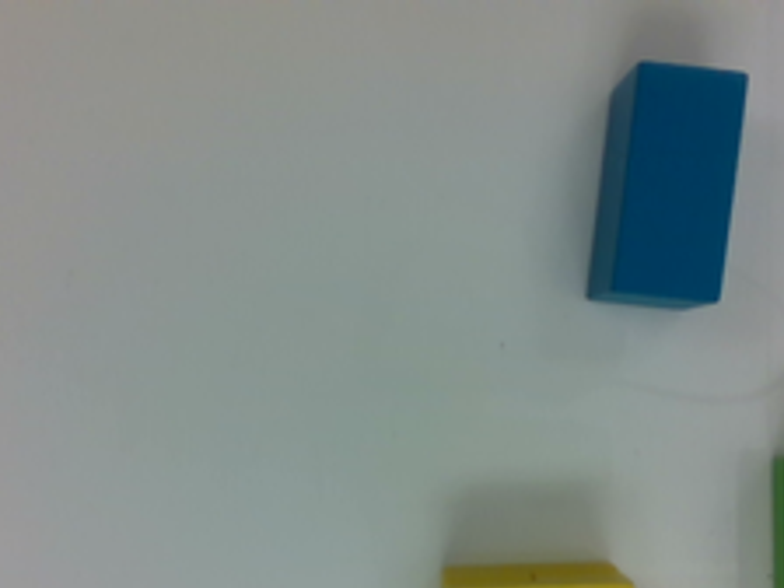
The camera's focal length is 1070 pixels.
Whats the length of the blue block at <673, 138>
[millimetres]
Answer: ~62 millimetres
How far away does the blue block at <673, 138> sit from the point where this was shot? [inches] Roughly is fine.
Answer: ~11 inches
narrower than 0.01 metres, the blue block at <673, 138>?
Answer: no
